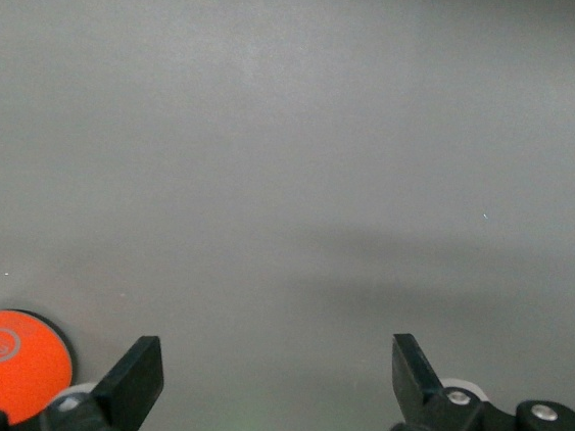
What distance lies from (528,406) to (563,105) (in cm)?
54.3

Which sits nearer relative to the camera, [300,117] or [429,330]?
[300,117]

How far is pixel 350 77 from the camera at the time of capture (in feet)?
1.708

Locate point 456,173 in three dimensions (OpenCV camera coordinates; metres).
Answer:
(0.232, -0.058, 0.535)

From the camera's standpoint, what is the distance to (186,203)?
58.0 cm

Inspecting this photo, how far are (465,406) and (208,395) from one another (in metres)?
0.622

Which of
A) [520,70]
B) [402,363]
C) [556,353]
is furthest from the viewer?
[556,353]

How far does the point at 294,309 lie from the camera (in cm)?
60.1

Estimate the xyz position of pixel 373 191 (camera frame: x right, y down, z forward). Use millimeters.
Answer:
(120, -34, 551)

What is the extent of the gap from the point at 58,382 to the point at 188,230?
30.0 centimetres

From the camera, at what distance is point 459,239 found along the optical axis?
1.821ft

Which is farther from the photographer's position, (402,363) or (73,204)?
(73,204)

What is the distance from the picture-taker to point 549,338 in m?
0.575

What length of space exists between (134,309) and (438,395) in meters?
0.596

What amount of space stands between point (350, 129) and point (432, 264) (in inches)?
8.94

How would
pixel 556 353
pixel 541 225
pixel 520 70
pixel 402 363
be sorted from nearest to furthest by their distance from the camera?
pixel 402 363
pixel 520 70
pixel 541 225
pixel 556 353

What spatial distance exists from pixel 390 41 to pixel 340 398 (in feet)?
1.754

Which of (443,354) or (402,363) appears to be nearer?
(402,363)

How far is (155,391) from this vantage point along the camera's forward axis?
0.148 metres

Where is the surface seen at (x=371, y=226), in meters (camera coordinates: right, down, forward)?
(0.120, 0.015, 0.562)

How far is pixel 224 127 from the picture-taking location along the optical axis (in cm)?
55.1

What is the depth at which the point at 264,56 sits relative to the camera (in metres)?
0.525

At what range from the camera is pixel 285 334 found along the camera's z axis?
611 mm
